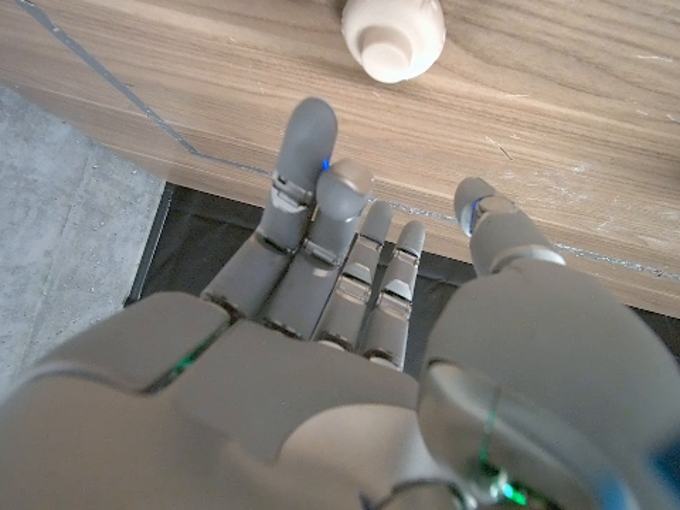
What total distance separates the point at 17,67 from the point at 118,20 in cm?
23.3

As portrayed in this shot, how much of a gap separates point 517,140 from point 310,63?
0.511ft

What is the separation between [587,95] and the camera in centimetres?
17.2

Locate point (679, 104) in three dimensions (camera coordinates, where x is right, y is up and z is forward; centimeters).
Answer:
(17.9, 7.3, 15.9)

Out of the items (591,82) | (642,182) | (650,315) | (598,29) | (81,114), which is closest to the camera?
(598,29)

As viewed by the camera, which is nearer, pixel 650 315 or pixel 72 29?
pixel 72 29

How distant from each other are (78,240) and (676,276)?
939mm

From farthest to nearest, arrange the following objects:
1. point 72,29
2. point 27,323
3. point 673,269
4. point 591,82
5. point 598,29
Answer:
point 27,323
point 673,269
point 72,29
point 591,82
point 598,29

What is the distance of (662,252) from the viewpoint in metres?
0.336

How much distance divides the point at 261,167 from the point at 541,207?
0.355 m

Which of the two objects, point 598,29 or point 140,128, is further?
point 140,128

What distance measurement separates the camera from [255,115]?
313 millimetres

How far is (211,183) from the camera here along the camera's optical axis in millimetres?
620

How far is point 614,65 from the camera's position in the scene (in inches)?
5.94

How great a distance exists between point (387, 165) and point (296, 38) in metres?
0.155

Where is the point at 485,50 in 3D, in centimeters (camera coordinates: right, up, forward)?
(7.7, 10.0, 16.6)

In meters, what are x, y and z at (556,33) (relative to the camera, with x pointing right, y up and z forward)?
(0.101, 0.096, 0.145)

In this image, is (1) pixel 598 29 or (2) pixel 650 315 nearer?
(1) pixel 598 29

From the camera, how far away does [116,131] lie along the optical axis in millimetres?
483

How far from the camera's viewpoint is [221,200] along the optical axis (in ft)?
2.435

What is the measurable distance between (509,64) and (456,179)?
5.92 inches

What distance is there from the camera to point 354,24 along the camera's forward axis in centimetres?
15.4

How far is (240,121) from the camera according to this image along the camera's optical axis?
336 millimetres
